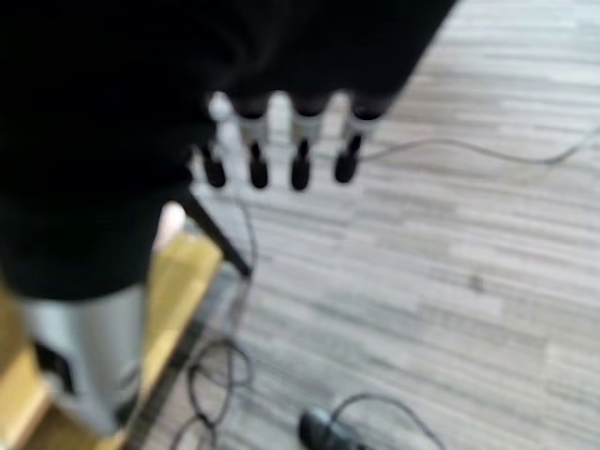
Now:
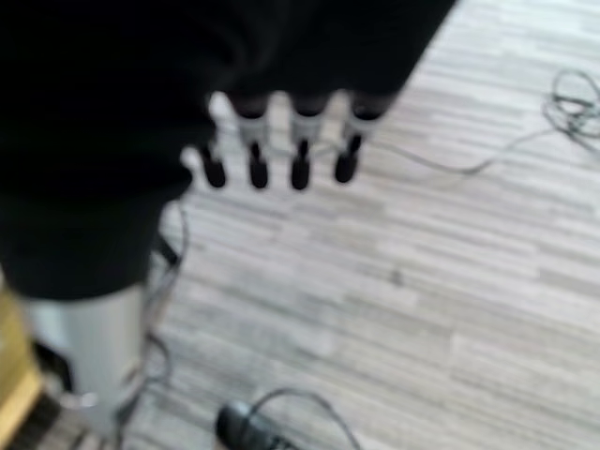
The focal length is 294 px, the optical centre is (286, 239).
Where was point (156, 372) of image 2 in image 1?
[240, 377]
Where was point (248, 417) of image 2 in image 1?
[329, 424]
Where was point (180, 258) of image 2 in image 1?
[251, 269]
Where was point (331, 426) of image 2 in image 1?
[414, 437]
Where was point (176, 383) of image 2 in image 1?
[259, 388]
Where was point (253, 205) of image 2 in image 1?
[314, 214]
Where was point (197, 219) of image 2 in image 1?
[263, 232]
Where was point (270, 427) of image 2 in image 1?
[352, 435]
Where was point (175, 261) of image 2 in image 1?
[247, 272]
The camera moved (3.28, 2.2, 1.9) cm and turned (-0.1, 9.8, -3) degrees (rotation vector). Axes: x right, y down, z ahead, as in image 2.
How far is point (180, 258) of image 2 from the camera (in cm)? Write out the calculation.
Same point in image 1: (251, 269)
Lens distortion: small
With the camera's turn undone = (251, 269) rotated by (0.1, -9.8, 3) degrees = (197, 266)
Disparity in x = 197 − 180 = 17 px
Pixels from centre = 197 − 286 = -89 px
Depth = (focal length × move right − pixels from centre × move ahead) ÷ disparity = (294 × 3.28 − (-89) × 1.9) ÷ 17 = (964.32 − (-169.1)) ÷ 17 = 1133.42 ÷ 17 = 66.7 cm
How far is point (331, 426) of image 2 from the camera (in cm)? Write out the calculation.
Same point in image 1: (414, 437)
Lens distortion: small
With the camera's turn undone = (414, 437) rotated by (0.1, -9.8, 3) degrees = (348, 431)
Disparity in x = 348 − 331 = 17 px
Pixels from centre = 348 − 286 = 62 px
Depth = (focal length × move right − pixels from centre × move ahead) ÷ disparity = (294 × 3.28 − 62 × 1.9) ÷ 17 = (964.32 − 117.8) ÷ 17 = 846.52 ÷ 17 = 49.8 cm
